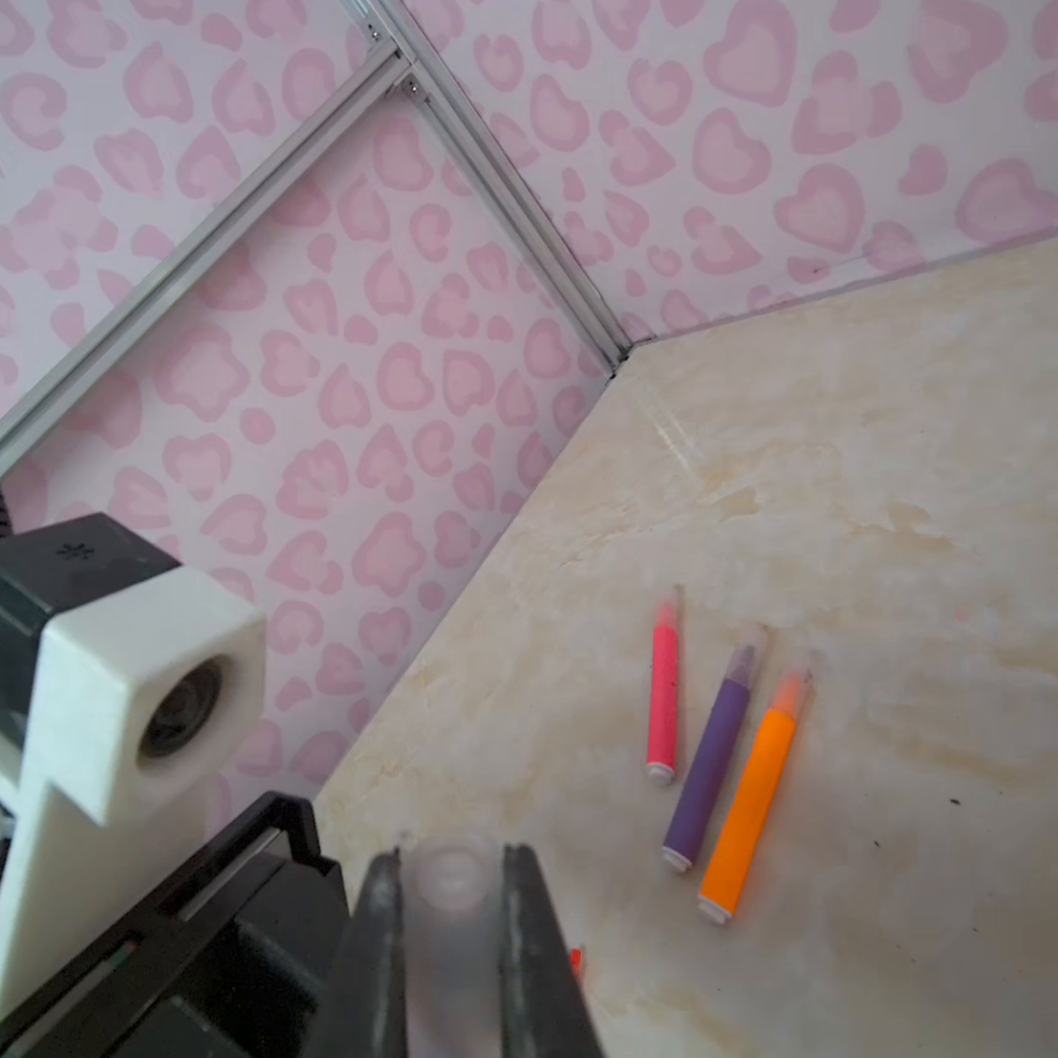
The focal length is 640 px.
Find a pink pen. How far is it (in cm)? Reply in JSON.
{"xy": [663, 699], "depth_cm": 38.0}
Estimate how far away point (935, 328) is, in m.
0.440
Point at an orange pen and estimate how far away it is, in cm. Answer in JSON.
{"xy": [740, 834], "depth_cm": 29.9}
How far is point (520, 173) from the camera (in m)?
0.729
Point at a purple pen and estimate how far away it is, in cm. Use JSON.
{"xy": [708, 770], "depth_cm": 33.2}
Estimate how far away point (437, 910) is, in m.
0.079
